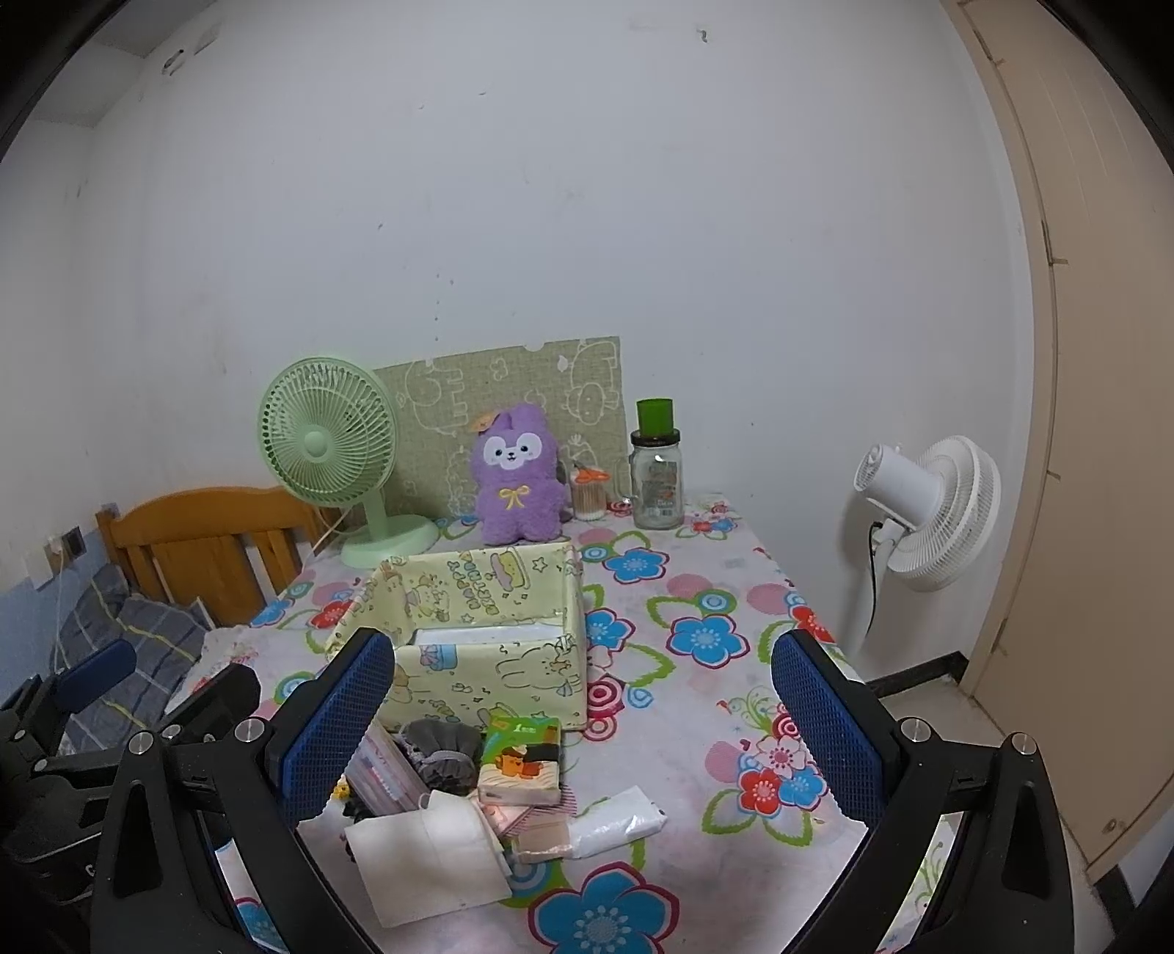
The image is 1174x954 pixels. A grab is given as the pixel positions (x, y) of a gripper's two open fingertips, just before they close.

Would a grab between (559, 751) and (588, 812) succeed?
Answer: No

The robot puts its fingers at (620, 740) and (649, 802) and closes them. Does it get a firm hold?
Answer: No

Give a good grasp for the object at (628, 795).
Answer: [[610, 868], [616, 786]]

